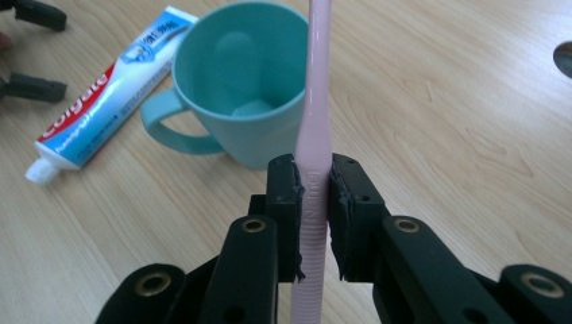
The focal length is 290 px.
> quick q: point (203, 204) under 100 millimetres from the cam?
no
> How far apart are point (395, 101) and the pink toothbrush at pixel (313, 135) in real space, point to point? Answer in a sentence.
The real-world distance between point (395, 101) and the pink toothbrush at pixel (313, 135) is approximately 207 millimetres.
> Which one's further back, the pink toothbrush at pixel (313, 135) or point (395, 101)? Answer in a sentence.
Out of the pink toothbrush at pixel (313, 135) and point (395, 101), the one further from the camera is point (395, 101).
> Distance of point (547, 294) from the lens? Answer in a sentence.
The camera is separated from point (547, 294) by 52 millimetres.
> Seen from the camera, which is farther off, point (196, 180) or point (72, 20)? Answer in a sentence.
Between point (196, 180) and point (72, 20), the one lying at greater depth is point (72, 20).
